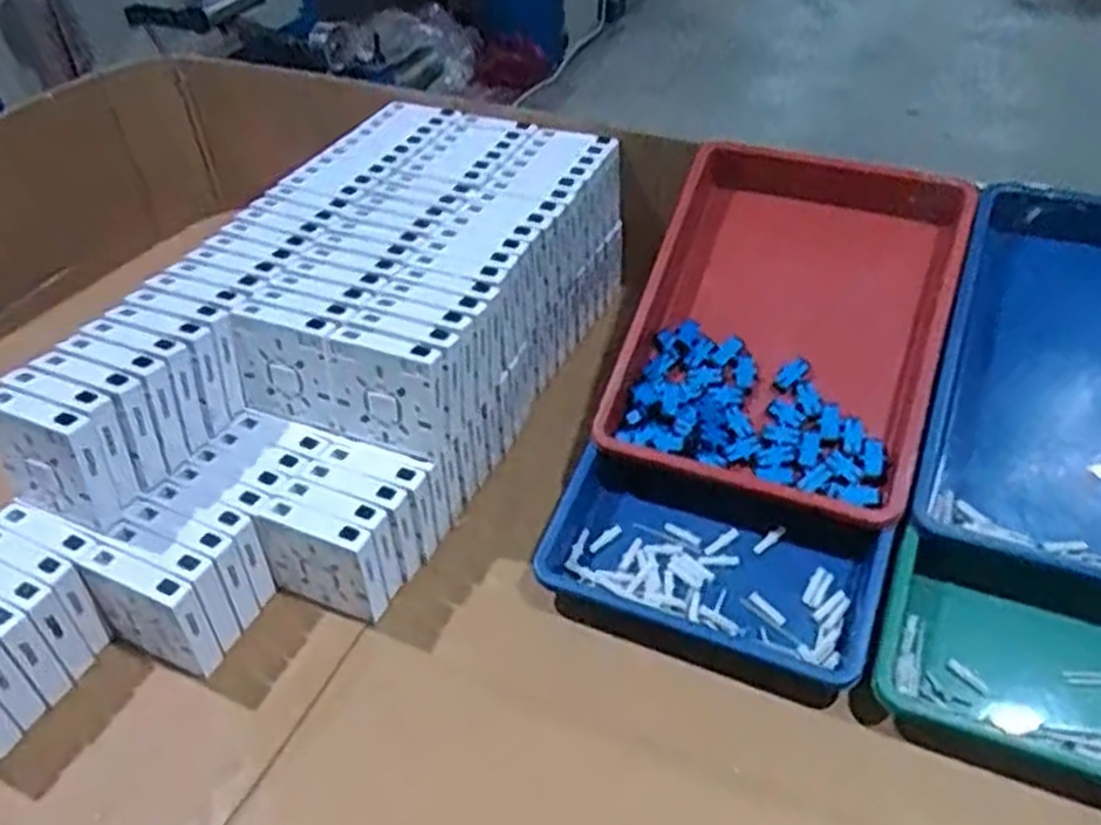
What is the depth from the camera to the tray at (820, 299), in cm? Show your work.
Edge pixels: (832, 158), (750, 493)
Physical size across the line of sight: about 28.7 cm
Size in pixels = sqrt((832 - 750)^2 + (493 - 158)^2) = 345 px
Focal length: about 870 px
Distance from the camera = focal length * physical size / size in pixels = 870 * 28.7 / 345 = 72.4 cm
